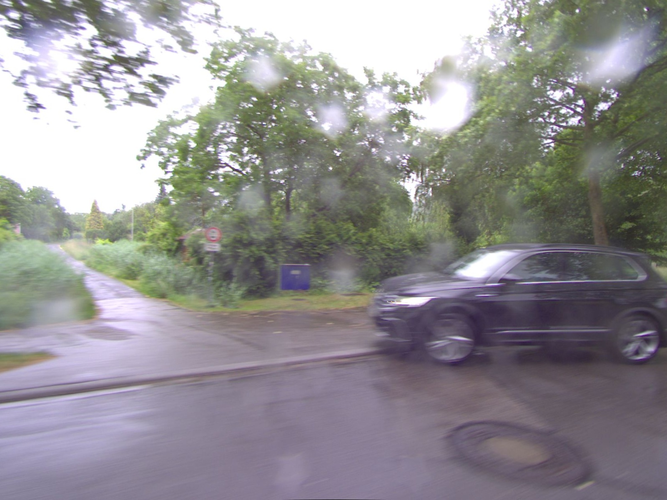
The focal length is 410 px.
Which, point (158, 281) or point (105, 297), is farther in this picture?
point (158, 281)

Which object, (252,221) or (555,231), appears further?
(555,231)

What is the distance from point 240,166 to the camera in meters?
24.0

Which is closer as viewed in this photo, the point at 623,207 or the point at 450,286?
the point at 450,286

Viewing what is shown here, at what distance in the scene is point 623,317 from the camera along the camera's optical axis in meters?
5.76

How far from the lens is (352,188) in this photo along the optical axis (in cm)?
2373

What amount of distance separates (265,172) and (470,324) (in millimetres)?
16748

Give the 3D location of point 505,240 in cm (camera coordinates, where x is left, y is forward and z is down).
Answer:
(-1197, 2853, -67)

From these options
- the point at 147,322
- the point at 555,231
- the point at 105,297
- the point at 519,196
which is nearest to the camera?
the point at 147,322

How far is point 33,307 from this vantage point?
12.6 meters

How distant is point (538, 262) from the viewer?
601cm

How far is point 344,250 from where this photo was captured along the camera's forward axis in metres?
20.6

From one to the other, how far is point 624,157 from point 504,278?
68.6 ft

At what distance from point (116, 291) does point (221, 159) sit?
9.52 meters

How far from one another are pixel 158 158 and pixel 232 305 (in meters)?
12.6

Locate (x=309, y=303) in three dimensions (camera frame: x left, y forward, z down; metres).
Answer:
(0.91, 15.52, 1.96)

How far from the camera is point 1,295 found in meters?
12.4

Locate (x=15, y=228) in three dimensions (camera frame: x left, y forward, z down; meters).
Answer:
(29.15, 37.88, -1.86)

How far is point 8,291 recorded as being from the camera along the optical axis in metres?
13.7

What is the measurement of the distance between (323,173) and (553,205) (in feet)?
66.7

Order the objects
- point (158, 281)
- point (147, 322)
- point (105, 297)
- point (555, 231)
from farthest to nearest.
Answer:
point (555, 231), point (158, 281), point (105, 297), point (147, 322)

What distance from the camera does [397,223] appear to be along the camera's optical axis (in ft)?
227

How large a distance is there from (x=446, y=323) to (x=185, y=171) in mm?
17754
